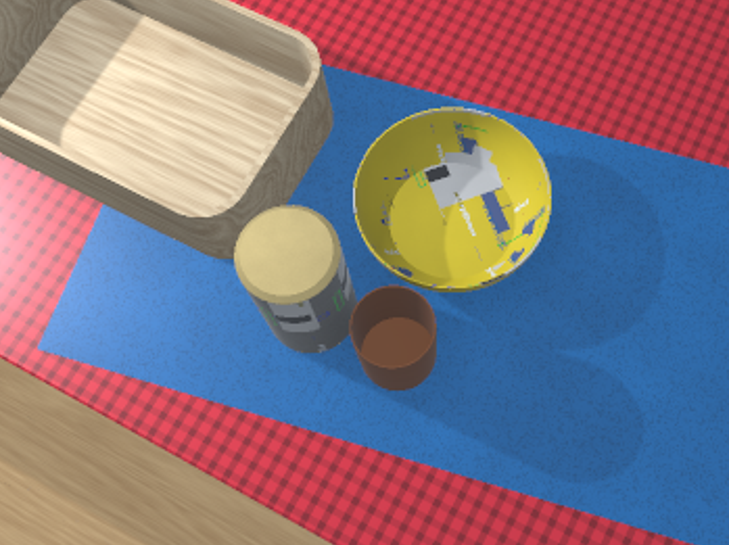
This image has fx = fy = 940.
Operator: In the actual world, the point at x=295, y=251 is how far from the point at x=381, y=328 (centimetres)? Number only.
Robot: 12.7
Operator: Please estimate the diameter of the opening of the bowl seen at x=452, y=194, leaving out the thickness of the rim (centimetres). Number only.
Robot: 13.9
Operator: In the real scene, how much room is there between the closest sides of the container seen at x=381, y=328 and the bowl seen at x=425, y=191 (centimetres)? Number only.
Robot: 1.1
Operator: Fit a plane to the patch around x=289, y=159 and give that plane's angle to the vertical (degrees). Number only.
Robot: 0
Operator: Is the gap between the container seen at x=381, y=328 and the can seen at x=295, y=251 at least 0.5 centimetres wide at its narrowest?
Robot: Yes.
